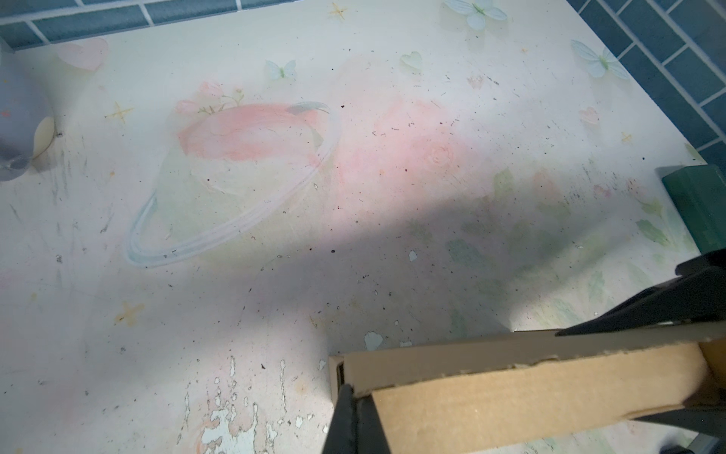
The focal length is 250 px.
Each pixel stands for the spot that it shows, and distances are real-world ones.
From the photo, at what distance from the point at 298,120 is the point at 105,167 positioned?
8.56 inches

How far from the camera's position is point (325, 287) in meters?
0.274

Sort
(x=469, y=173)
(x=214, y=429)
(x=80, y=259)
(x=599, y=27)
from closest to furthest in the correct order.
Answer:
(x=214, y=429), (x=80, y=259), (x=469, y=173), (x=599, y=27)

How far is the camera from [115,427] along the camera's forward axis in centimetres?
21.7

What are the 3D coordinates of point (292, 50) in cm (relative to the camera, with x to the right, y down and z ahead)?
(-8.7, -26.4, 36.5)

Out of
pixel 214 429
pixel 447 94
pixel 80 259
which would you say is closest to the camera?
pixel 214 429

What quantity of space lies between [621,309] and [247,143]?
14.66 inches

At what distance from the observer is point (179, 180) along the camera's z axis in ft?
0.936

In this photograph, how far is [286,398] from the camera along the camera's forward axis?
24.0cm

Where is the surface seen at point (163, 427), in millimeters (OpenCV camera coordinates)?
(-166, 146, 221)

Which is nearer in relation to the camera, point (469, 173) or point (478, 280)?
point (478, 280)

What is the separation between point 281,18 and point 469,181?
1.166 feet

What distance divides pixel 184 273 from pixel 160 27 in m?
0.325

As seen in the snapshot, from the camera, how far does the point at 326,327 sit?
0.863ft

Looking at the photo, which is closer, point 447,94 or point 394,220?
point 394,220

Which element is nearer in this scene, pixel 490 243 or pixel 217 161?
pixel 217 161

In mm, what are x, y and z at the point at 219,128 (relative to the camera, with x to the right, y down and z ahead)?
(-163, -136, 311)

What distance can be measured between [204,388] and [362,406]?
21.6 centimetres

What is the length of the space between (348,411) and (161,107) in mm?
385

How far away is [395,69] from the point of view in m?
0.382

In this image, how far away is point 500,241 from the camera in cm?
32.1

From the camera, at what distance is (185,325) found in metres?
0.246

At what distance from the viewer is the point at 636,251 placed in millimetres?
349
